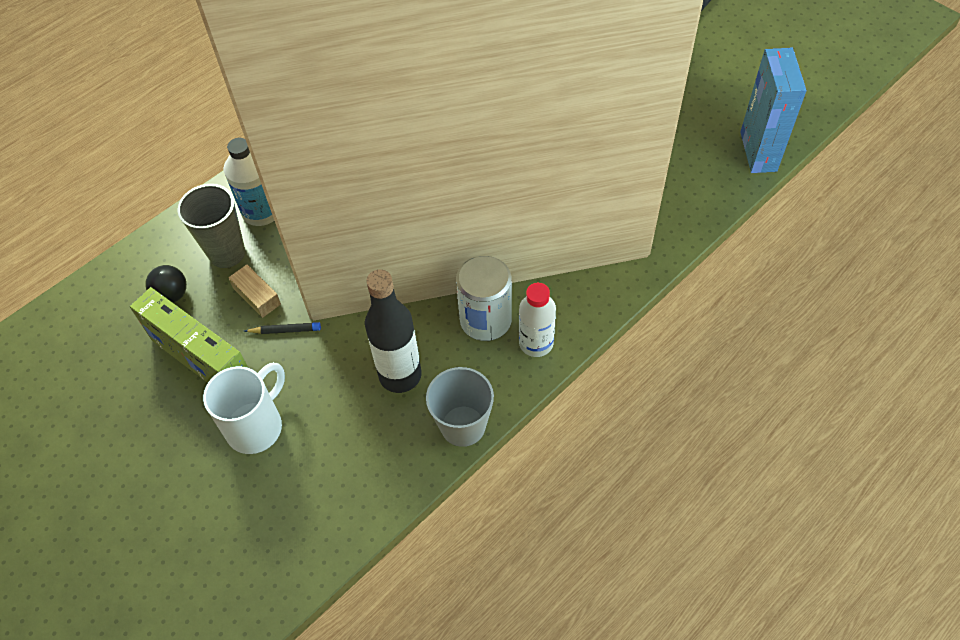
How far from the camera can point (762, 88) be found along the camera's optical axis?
137.5 cm

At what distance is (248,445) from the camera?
3.970 ft

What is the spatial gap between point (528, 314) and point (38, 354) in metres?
0.703

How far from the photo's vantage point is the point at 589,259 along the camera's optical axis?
4.437ft

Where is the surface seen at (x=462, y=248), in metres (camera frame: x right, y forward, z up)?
(-0.024, 1.266, 0.097)

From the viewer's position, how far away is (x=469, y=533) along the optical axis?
80.69 inches

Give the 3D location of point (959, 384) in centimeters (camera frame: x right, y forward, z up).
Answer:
(113.4, 220.1, -15.3)

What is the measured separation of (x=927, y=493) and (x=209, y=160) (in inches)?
80.28

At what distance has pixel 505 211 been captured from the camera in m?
1.218

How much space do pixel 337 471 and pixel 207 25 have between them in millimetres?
585

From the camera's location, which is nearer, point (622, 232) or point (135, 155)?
point (622, 232)

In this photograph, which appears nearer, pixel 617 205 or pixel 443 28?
pixel 443 28

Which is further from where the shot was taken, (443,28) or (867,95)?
(867,95)

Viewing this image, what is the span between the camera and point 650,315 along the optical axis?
7.645 feet

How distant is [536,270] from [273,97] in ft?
1.654

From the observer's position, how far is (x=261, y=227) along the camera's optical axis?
1432mm

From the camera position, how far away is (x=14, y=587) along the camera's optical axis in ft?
3.769
